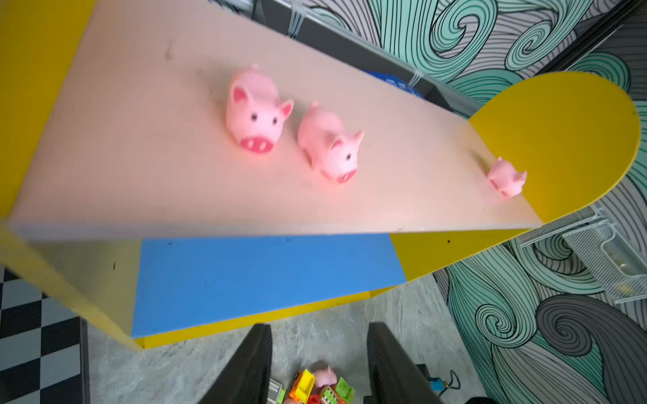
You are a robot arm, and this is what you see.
Question: How much should the end effector move right or left, up or down, and forward or back to get to the pink pig near <257, 112>, in millimetres?
Answer: Left: 31 millimetres / up: 76 millimetres / forward: 59 millimetres.

Question: Which way and how far, on each of its three axes, should the hand travel to reach the small pig near <329, 145>, in millimetres?
Answer: Right: 6 millimetres / up: 58 millimetres / forward: 71 millimetres.

